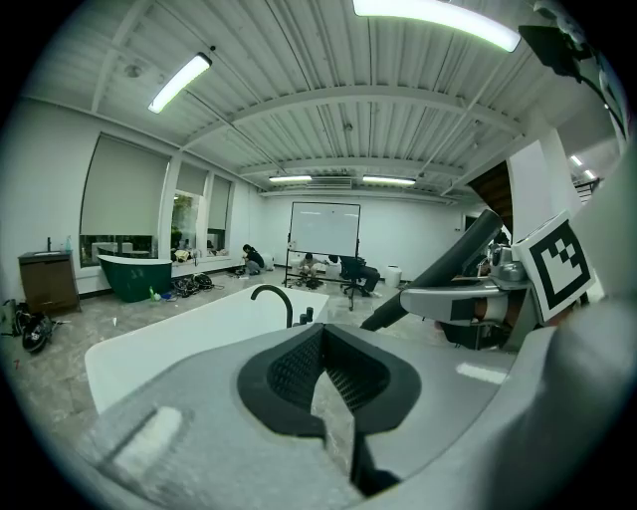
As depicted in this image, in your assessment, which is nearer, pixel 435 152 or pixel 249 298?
pixel 249 298

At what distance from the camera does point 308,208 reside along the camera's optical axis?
2466mm

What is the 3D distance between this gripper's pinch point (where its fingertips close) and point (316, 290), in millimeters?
2958

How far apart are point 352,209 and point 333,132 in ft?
4.256

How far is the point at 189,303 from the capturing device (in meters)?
1.707

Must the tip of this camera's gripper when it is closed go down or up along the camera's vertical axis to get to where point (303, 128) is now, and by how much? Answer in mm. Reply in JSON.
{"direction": "up", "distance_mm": 2007}

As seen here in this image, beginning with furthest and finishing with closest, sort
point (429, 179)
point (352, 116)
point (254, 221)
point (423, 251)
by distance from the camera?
point (254, 221), point (423, 251), point (429, 179), point (352, 116)

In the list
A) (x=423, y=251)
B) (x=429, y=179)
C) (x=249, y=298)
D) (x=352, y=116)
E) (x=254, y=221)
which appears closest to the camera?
(x=249, y=298)

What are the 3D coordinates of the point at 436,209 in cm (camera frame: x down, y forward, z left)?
(-123.5, 365.3, -334.7)

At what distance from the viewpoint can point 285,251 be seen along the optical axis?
474.1 cm

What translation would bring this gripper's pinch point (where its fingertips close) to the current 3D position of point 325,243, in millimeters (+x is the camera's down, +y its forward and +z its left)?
(-198, 2336, -80)

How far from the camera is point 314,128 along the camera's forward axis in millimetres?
1980

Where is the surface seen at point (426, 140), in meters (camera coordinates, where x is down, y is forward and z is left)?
(-1.761, 1.763, -1.670)

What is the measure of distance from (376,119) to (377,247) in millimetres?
3141

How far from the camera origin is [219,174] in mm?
3069

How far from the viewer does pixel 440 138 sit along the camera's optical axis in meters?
1.604

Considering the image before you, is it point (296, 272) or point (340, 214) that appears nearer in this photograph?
point (340, 214)

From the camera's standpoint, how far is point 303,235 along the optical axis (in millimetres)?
2511

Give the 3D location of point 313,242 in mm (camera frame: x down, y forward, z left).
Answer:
(-163, 2485, 125)

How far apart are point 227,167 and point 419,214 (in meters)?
5.189

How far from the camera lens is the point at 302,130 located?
2.040 metres

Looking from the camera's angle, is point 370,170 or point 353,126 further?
point 370,170

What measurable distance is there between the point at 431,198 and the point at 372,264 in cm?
244.5

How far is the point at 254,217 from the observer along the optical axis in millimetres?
4500

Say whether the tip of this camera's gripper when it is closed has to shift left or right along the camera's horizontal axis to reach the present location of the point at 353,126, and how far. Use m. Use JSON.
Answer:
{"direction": "right", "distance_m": 0.483}

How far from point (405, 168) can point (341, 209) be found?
64.46 inches

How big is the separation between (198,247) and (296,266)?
2448 mm
